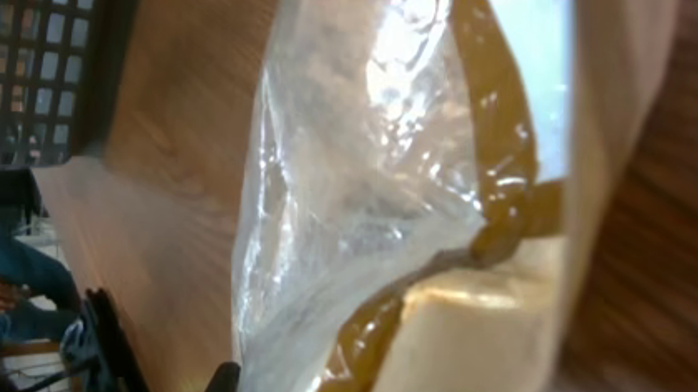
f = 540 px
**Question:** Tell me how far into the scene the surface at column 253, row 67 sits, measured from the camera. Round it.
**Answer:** 36 cm.

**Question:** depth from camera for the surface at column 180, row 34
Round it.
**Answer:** 44 cm.

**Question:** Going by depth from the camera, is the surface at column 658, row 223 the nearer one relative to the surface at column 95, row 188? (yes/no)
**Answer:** Yes.

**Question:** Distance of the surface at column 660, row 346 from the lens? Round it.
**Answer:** 19 cm.

